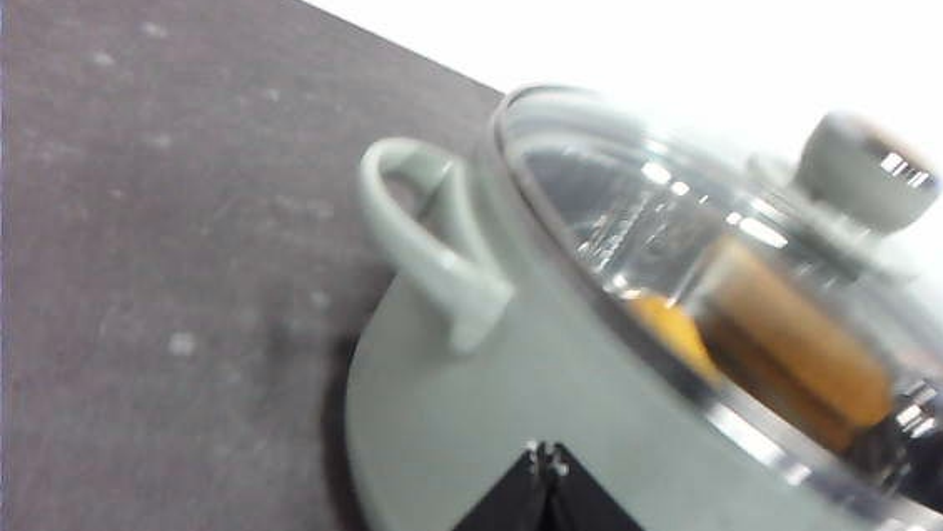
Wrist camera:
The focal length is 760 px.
1. Should the hand be moved left or right to match up with the handle at 426,241?
The side of the gripper that the handle at 426,241 is on is the left.
2. Give the distance from the end effector fingertips to the steamer at 551,418.
Measured at the fingertips, my distance to the steamer at 551,418 is 6.6 cm.
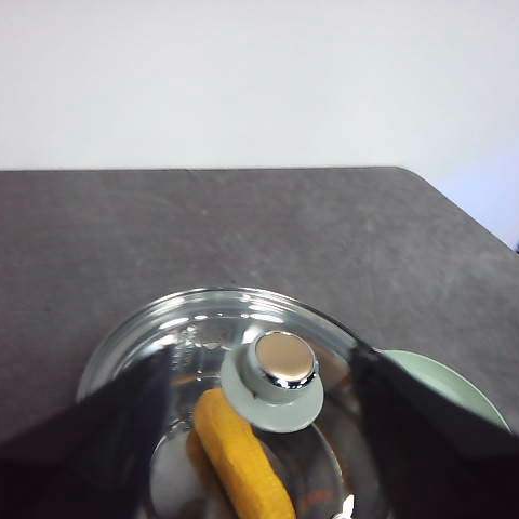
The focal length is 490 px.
3. Should the hand be moved left or right to match up with the corn at 239,461?
The side of the gripper that the corn at 239,461 is on is the left.
